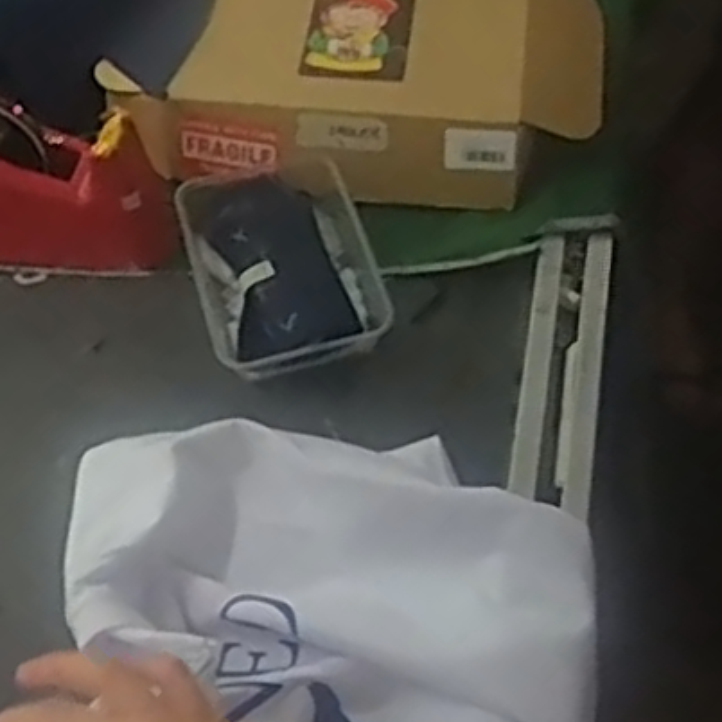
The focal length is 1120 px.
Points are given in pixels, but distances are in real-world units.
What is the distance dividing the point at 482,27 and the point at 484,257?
189 millimetres

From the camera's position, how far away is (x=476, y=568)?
637 mm

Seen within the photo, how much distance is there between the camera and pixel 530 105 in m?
0.816

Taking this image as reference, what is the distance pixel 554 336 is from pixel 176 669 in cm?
39.7

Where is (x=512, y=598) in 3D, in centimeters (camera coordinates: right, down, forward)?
(8.6, 13.5, 62.9)

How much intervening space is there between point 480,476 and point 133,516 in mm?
235

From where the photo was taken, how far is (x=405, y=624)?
0.624 m

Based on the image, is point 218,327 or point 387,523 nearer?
point 387,523

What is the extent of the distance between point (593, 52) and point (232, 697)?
0.561m

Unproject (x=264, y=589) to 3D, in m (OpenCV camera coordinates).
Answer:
(-0.055, 0.132, 0.637)

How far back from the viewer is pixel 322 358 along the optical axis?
0.755m

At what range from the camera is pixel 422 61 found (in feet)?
2.826

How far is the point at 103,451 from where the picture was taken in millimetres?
692

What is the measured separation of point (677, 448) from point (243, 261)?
1030mm

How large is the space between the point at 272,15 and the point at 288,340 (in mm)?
279

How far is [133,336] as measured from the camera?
0.773 m

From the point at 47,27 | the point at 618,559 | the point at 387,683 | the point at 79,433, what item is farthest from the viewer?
the point at 618,559

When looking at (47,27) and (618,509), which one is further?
(618,509)

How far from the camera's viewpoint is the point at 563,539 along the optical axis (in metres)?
0.650

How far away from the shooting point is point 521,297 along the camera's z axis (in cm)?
79.5

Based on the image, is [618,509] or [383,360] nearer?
[383,360]

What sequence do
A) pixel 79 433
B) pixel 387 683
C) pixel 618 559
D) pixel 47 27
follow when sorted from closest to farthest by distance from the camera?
pixel 387 683, pixel 79 433, pixel 47 27, pixel 618 559

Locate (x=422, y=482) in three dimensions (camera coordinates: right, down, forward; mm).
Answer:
(37, 73, 670)
